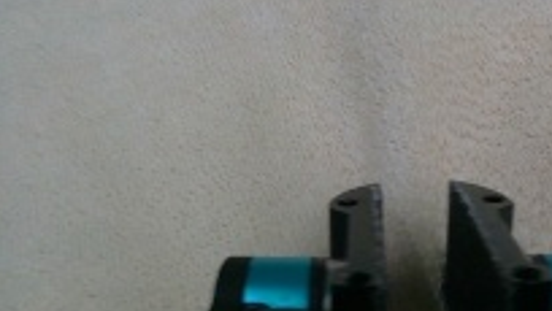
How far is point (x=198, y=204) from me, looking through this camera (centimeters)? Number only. 15.8
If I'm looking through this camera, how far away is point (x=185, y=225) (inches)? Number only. 6.1
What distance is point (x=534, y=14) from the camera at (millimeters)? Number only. 149
